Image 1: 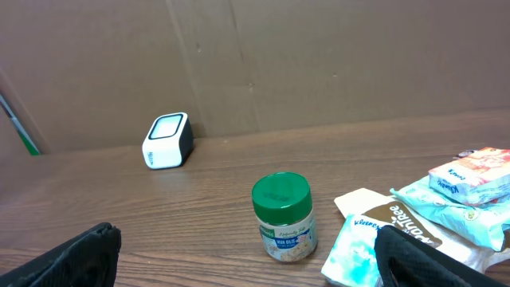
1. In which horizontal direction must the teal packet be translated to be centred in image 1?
left
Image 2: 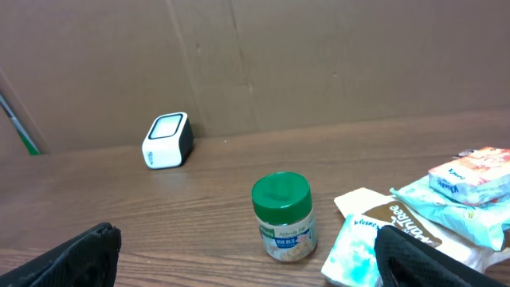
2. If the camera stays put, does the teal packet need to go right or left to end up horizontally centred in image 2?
left
